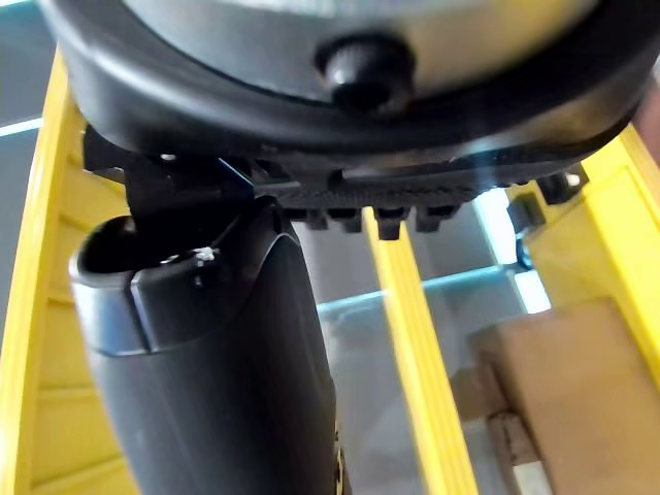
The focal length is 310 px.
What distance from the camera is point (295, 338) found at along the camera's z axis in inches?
2.92

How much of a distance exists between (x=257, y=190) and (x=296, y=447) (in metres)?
0.059

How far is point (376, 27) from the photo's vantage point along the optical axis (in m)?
0.043

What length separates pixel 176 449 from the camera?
5.8 centimetres

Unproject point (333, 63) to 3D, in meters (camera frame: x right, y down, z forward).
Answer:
(0.000, -0.028, 0.045)

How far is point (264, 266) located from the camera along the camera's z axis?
0.215 ft

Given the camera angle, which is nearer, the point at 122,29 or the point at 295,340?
the point at 122,29

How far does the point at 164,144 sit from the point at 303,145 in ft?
0.083

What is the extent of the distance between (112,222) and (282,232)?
1.45 inches

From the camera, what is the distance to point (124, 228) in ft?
0.220

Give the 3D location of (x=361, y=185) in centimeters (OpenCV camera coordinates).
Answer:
(0.6, -1.6, 7.5)

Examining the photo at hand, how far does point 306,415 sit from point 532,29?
0.277 ft

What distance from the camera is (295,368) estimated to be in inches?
2.84

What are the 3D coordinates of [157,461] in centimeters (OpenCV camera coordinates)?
(-3.4, 4.0, 5.9)

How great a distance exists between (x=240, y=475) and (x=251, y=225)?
5.0 cm

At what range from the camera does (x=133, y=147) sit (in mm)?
60

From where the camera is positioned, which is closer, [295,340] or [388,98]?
[388,98]

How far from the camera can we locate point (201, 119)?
49 mm

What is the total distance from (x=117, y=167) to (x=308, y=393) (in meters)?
0.067

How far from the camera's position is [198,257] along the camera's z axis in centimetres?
5.4
